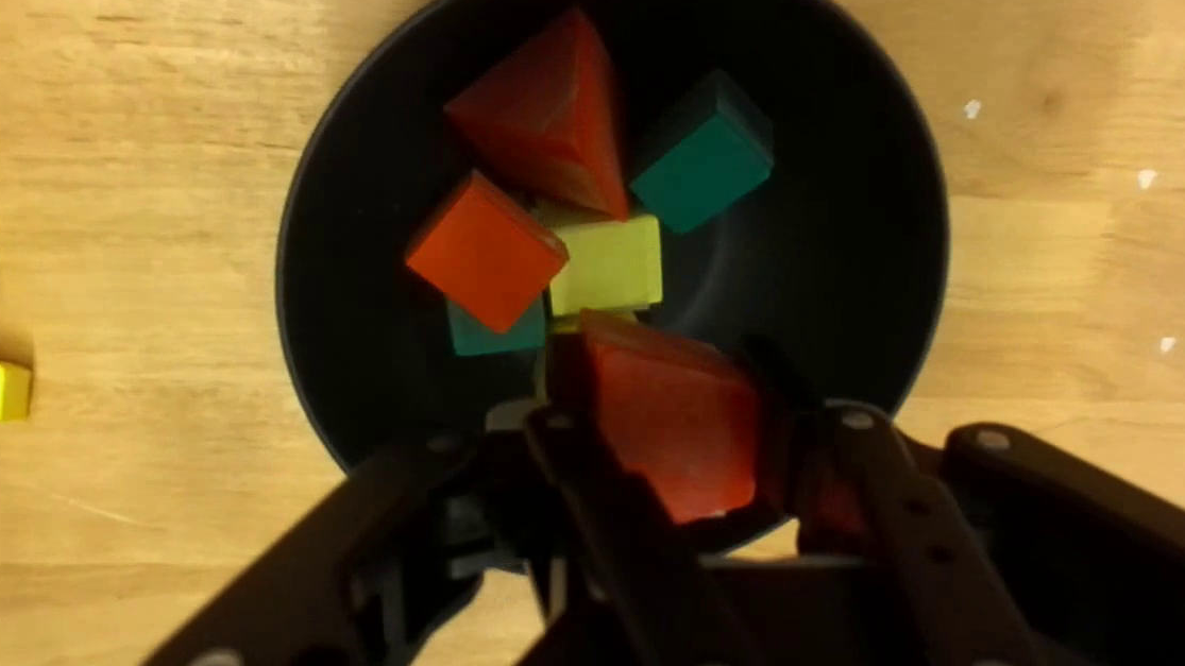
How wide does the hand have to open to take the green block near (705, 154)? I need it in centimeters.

4.1 centimeters wide.

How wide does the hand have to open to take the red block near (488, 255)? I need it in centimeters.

3.3 centimeters wide.

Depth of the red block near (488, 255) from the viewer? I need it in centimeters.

19.7 centimeters, roughly.

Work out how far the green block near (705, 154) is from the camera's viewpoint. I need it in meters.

Approximately 0.209 meters.

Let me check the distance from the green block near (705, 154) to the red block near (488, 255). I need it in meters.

Roughly 0.065 meters.

